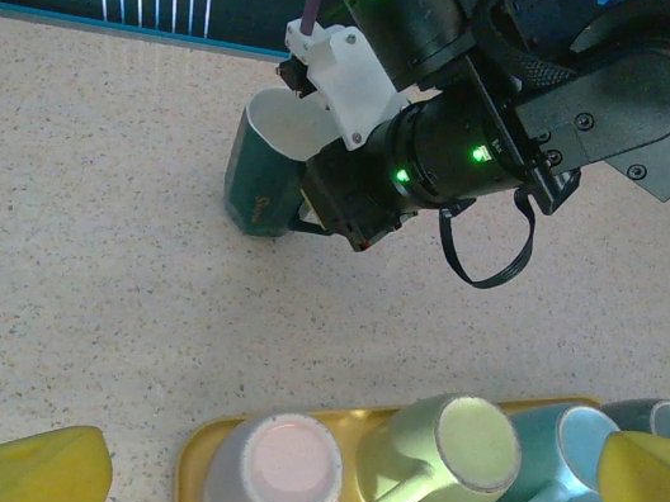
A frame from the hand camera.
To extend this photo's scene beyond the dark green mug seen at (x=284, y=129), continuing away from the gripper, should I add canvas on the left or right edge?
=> left
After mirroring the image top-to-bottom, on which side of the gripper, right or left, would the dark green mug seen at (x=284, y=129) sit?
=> left
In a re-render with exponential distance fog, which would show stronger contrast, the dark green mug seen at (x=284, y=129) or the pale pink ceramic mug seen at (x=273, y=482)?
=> the pale pink ceramic mug
